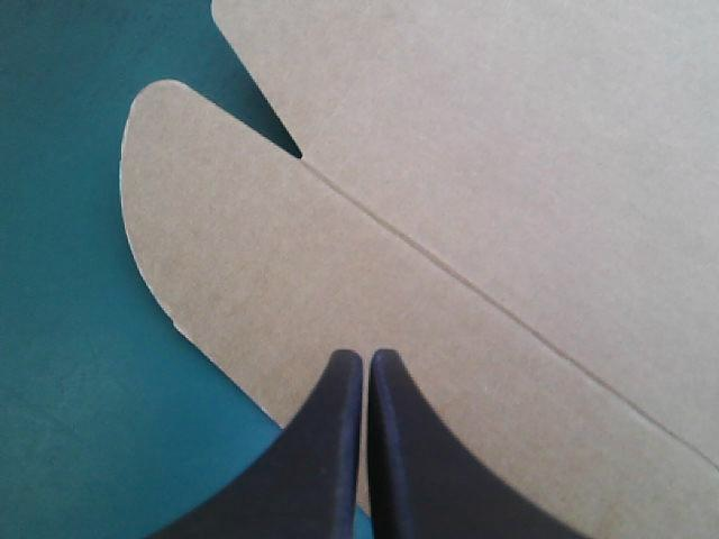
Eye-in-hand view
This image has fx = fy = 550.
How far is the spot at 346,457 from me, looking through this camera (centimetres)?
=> 7.9 centimetres.
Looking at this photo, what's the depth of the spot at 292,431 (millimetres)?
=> I'd say 85 millimetres.
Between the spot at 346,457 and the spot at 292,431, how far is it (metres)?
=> 0.011 metres or so.
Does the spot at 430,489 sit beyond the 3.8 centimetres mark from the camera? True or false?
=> true
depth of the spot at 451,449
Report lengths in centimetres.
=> About 8.1 centimetres from the camera.
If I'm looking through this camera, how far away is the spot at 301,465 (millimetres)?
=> That's 76 millimetres.
